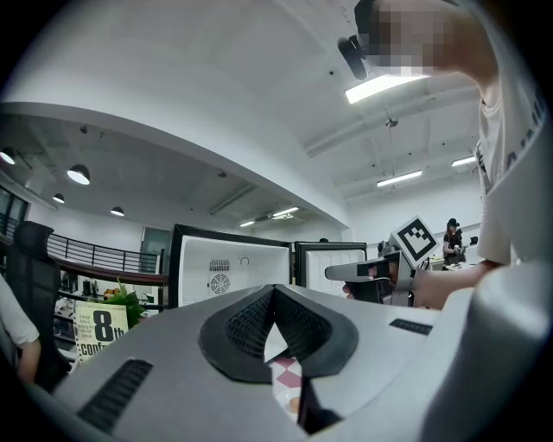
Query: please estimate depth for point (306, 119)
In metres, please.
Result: Around 2.065 metres.
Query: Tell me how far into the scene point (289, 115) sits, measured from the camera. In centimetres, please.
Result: Around 199.0 centimetres.
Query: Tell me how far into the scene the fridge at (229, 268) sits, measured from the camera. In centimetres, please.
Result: Around 52.3 centimetres.
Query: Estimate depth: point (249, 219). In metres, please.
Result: Around 5.303 metres.
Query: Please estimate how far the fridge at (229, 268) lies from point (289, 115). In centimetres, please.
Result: Around 266.1 centimetres.
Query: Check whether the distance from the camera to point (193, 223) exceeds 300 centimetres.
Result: Yes.
